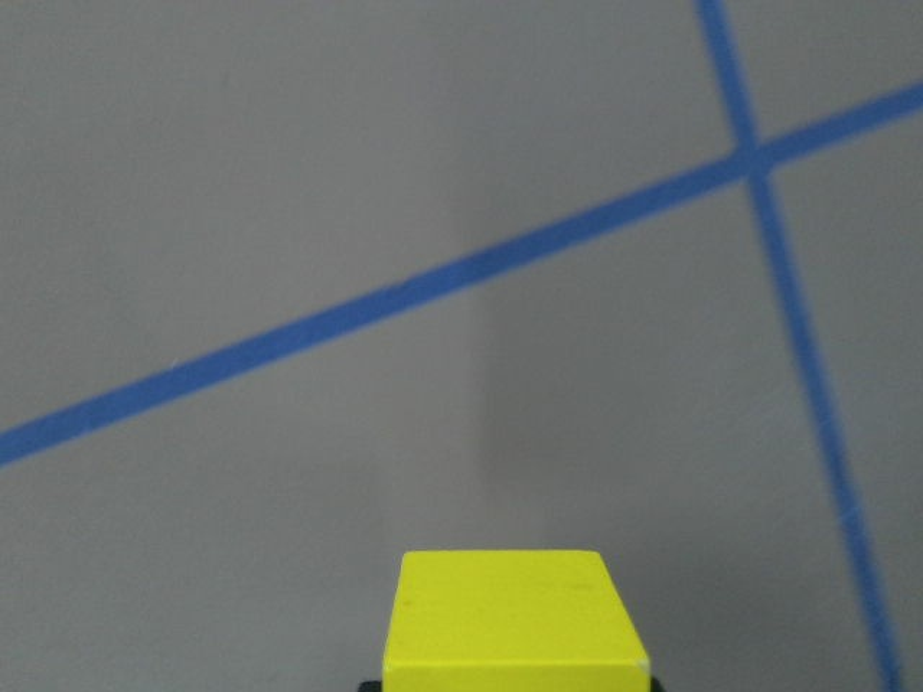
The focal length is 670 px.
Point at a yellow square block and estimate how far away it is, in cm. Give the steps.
Location: (485, 620)
Edges: (391, 621), (629, 621)
Span in the image = 629 - 391 = 238 px
Physical span ≈ 5.1 cm
Depth = focal length · physical span / span in the image = 670 · 5.1 / 238 = 14.4 cm
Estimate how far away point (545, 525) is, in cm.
24.5
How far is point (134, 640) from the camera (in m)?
0.226
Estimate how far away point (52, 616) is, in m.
0.221
